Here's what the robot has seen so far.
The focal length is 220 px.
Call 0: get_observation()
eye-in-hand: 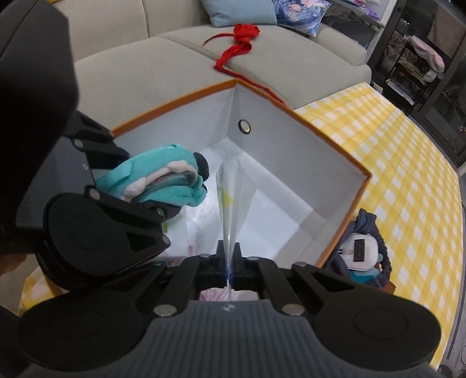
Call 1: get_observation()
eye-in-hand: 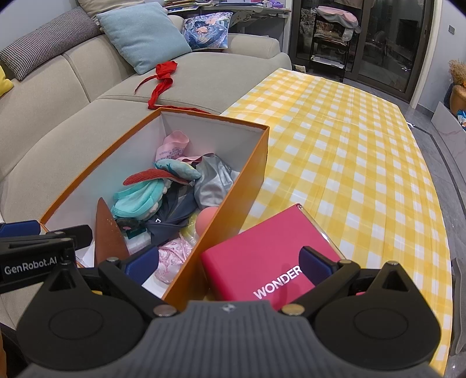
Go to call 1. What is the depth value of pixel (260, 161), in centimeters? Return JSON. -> {"estimate_cm": 33}
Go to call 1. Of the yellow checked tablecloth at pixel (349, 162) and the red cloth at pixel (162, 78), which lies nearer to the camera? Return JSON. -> {"estimate": "yellow checked tablecloth"}
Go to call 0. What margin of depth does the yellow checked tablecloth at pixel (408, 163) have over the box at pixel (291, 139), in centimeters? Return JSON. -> {"estimate_cm": 18}
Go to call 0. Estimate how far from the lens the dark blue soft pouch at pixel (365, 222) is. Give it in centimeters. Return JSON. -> {"estimate_cm": 28}
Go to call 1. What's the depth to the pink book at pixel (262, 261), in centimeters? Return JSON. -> {"estimate_cm": 18}
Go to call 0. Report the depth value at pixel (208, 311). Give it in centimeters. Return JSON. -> {"estimate_cm": 6}
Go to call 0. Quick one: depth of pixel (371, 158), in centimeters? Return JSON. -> {"estimate_cm": 41}
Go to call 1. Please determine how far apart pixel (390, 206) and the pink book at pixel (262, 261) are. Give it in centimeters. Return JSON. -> {"estimate_cm": 36}
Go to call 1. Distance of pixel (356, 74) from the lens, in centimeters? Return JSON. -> {"estimate_cm": 199}
